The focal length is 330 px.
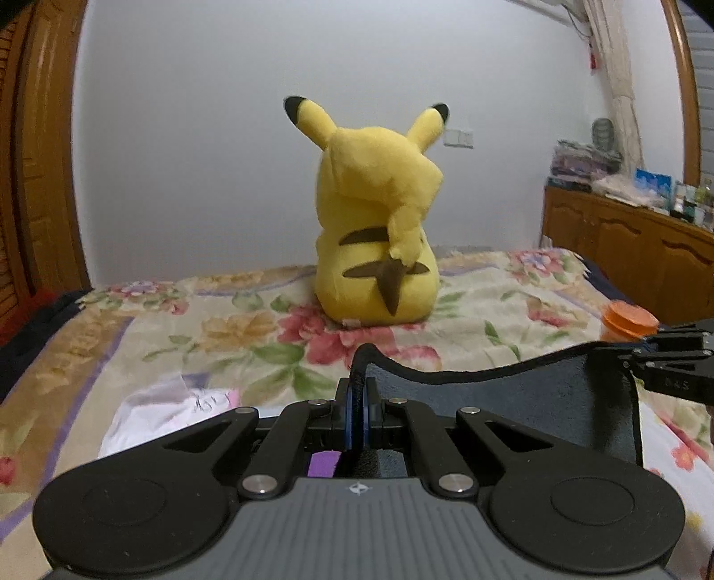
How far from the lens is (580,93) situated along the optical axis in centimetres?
141.5

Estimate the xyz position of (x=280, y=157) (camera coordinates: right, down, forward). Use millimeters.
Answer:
(-372, -695, 1379)

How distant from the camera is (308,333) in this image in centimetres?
58.5

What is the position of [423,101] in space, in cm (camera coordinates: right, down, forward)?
(30.4, -102.3, 138.0)

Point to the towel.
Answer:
(513, 402)

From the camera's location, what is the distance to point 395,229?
524 millimetres

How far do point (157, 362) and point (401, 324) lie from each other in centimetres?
43.5

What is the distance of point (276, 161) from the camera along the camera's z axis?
4.534 feet

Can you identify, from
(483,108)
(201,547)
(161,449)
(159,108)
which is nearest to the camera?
(201,547)

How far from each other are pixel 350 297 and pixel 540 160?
170.5cm

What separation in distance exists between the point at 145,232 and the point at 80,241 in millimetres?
413

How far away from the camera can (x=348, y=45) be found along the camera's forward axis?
119.9 centimetres

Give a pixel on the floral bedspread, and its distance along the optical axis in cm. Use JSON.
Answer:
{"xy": [223, 330], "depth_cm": 59.3}

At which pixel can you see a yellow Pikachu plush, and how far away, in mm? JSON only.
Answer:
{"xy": [375, 232], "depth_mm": 562}

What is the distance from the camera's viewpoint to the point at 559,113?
4.836 feet

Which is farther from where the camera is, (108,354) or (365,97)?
(365,97)

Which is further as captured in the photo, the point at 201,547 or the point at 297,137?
the point at 297,137

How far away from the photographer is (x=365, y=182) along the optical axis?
0.504m

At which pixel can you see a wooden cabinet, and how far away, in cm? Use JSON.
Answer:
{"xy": [634, 250], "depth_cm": 110.1}

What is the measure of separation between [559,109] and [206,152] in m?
1.972

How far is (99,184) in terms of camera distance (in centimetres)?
119.8

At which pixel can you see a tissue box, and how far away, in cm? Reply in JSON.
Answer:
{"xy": [170, 411], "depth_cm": 25.9}
